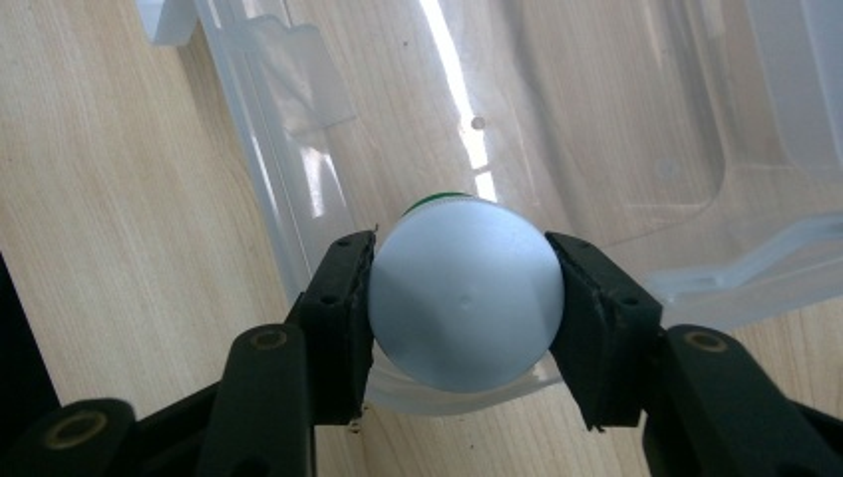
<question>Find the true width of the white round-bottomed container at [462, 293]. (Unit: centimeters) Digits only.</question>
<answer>3.9</answer>
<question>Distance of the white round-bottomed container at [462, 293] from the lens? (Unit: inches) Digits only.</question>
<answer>3.3</answer>
